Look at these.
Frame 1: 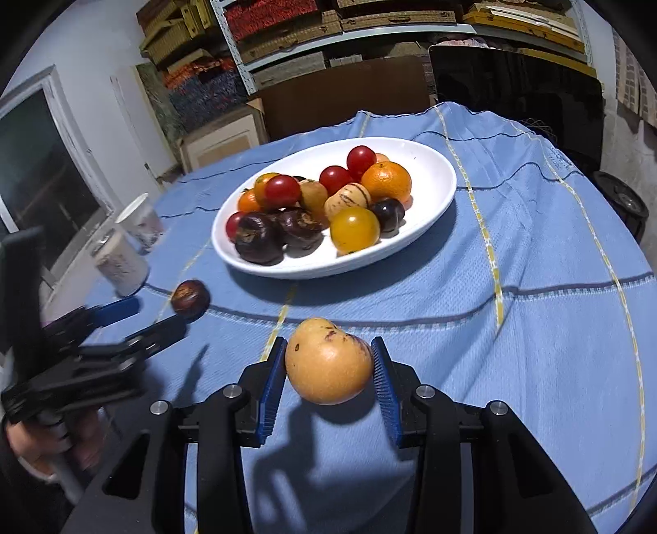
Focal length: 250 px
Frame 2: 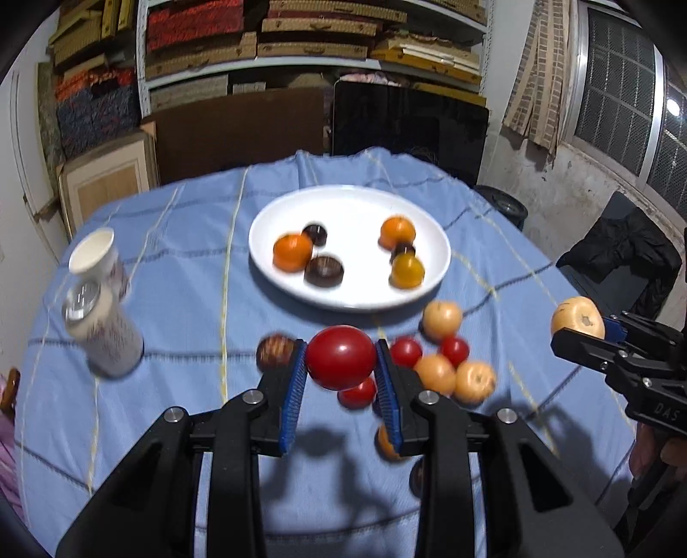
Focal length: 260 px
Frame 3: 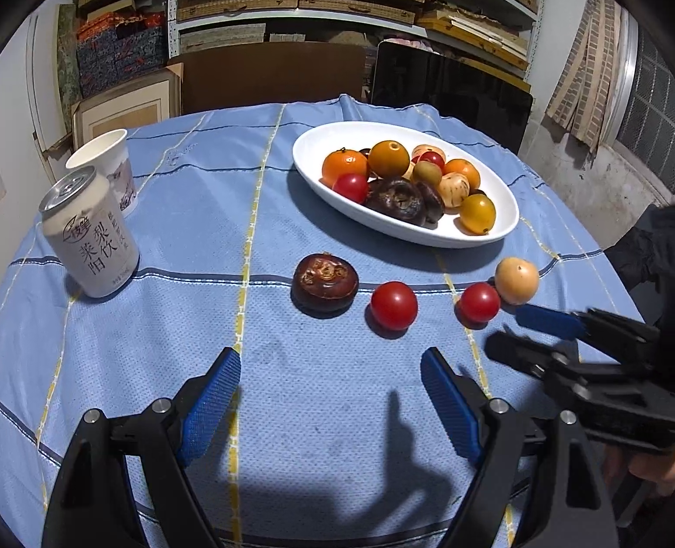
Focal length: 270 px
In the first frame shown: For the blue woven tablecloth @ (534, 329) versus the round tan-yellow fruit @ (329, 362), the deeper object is the blue woven tablecloth.
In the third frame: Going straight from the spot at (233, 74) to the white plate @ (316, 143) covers one thousand thirty-six millimetres.
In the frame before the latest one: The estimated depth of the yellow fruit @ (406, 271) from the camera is two hundred eighty-one millimetres.
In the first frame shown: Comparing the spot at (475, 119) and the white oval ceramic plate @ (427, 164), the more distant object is the spot at (475, 119).
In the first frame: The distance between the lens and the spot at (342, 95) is nine hundred eighty-three millimetres.
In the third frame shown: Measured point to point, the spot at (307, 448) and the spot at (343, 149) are two hundred thirty-six millimetres apart.
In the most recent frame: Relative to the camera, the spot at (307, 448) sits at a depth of one hundred nineteen millimetres.
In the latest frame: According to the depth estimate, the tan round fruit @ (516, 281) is one hundred eighty-three millimetres from the camera.
